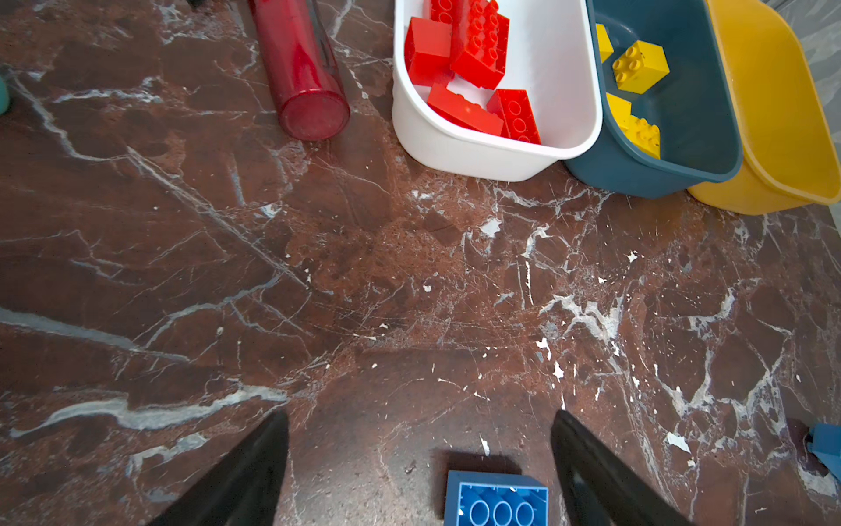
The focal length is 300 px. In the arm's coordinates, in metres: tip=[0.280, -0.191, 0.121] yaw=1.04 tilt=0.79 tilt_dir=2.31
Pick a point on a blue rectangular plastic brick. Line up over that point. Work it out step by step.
Blue rectangular plastic brick: at (495, 499)
Going straight down, the gripper lands at: (366, 391)
Error right in the image ~ 0.080 m
Error up in the image ~ -0.061 m
Image right, in the arm's axes = (cos(yaw), sin(yaw)) = (cos(1.04), sin(1.04)) = (0.506, 0.862)
Image up, in the arm's axes = (-sin(yaw), cos(yaw)) = (-0.862, 0.506)
Move = error right * image right + error up * image up = 0.080 * (0.506, 0.862) + (-0.061) * (-0.862, 0.506) = (0.093, 0.038) m
New position = tip + move = (0.280, -0.191) + (0.093, 0.038) = (0.373, -0.153) m
Length of the move = sqrt(0.093**2 + 0.038**2) = 0.100 m
Lined up already (within 0.02 m)? 0.100 >= 0.02, so no
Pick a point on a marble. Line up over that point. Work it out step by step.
Marble: at (234, 271)
Going straight down, the gripper lands at: (366, 391)
Error right in the image ~ -0.089 m
Error up in the image ~ 0.071 m
Image right, in the arm's axes = (cos(yaw), sin(yaw)) = (cos(1.04), sin(1.04)) = (0.506, 0.862)
Image up, in the arm's axes = (-sin(yaw), cos(yaw)) = (-0.862, 0.506)
Move = error right * image right + error up * image up = -0.089 * (0.506, 0.862) + 0.071 * (-0.862, 0.506) = (-0.106, -0.041) m
New position = tip + move = (0.280, -0.191) + (-0.106, -0.041) = (0.174, -0.232) m
Length of the move = sqrt((-0.106)**2 + (-0.041)**2) = 0.114 m
Lined up already (within 0.02 m)? 0.114 >= 0.02, so no
